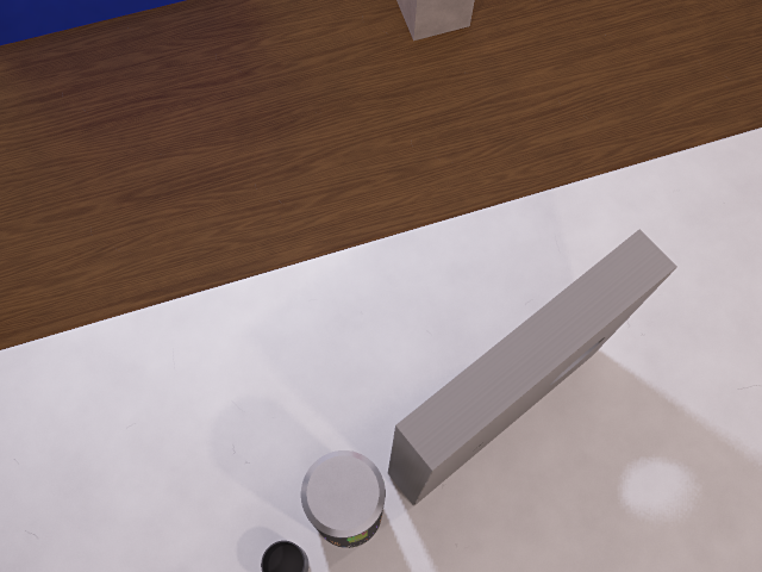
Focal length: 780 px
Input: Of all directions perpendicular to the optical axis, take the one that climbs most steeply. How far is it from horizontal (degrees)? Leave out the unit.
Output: 21
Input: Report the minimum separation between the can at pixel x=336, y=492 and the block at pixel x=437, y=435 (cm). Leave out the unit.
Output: 1.6
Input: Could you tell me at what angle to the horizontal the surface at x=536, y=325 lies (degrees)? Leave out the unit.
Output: 0
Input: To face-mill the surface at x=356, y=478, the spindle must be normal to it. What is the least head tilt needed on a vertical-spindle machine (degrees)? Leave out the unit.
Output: 0
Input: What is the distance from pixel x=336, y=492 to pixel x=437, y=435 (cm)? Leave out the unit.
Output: 8.7
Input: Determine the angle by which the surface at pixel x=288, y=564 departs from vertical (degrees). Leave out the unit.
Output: 90
